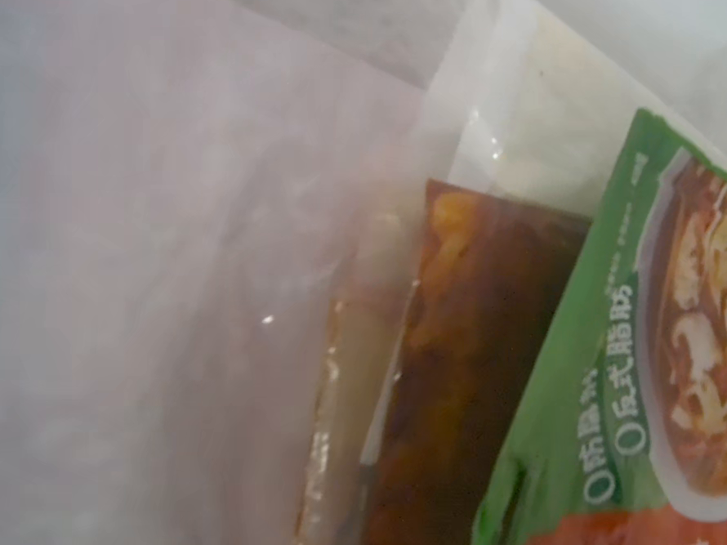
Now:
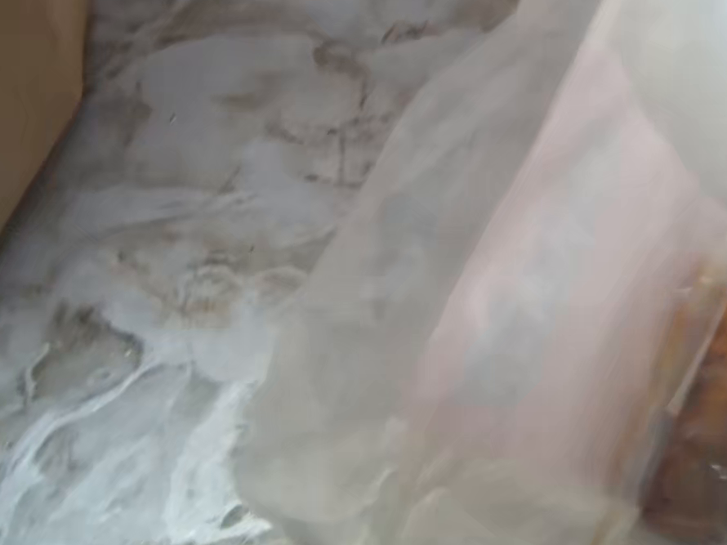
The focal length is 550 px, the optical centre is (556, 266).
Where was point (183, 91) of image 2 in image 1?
out of view
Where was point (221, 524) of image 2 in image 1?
out of view
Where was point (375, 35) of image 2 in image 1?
out of view
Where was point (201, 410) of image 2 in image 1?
out of view
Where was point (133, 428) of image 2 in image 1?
out of view
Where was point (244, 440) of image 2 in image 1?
out of view
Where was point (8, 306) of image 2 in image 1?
out of view
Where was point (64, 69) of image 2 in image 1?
out of view
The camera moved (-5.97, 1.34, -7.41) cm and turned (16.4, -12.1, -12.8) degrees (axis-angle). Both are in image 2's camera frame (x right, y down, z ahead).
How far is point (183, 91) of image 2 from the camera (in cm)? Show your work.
In image 1: out of view, so can't triangulate
Depth ≈ 21.3 cm
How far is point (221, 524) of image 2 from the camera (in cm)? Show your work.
In image 1: out of view, so can't triangulate
Depth ≈ 18.9 cm
